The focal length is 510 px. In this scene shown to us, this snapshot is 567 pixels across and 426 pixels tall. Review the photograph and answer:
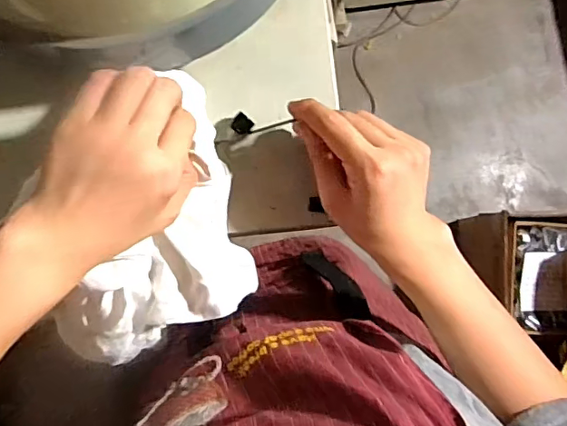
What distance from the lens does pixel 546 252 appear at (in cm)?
105.4

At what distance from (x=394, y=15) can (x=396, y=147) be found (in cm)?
120.2

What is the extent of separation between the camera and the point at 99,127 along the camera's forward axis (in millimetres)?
306

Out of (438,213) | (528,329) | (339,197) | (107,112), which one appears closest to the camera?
(107,112)

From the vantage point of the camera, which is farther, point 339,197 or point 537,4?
point 537,4

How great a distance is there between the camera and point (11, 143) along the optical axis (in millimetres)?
423

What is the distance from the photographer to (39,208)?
318mm

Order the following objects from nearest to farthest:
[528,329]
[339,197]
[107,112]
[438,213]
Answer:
[107,112] → [339,197] → [528,329] → [438,213]

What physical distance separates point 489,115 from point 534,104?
0.482ft

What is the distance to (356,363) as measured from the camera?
13.11 inches

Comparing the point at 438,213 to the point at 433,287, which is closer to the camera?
the point at 433,287

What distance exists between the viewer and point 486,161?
1.369m

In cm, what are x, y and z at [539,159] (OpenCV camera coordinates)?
(74.4, -15.5, 145.2)

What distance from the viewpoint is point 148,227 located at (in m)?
0.345

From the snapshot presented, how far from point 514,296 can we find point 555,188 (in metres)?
0.452

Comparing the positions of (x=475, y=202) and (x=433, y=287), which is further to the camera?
(x=475, y=202)

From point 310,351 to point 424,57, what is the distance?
120.8 cm

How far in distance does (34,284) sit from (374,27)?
50.25 inches

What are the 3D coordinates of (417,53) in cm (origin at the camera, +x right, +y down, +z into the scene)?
(36.7, -43.5, 137.9)

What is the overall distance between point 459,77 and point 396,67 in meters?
0.175

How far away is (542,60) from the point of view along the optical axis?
1376mm

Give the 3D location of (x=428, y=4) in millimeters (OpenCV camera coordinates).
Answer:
(408, -581, 1413)

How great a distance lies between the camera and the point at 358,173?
33.9 cm
